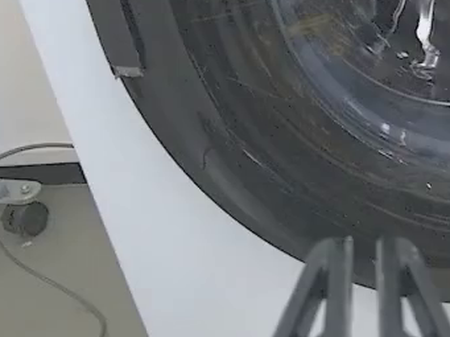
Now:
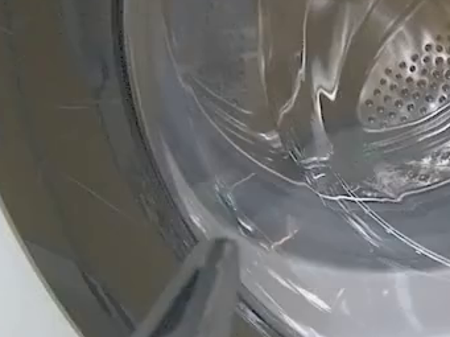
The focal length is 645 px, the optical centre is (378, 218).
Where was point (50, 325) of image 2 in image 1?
[189, 229]
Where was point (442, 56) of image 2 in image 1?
out of view
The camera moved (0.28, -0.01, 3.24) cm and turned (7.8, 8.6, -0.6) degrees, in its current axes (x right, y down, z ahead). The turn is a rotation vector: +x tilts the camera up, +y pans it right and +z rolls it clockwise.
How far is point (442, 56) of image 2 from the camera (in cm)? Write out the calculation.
Match in image 1: out of view, so can't triangulate
Estimated depth ≈ 41.4 cm
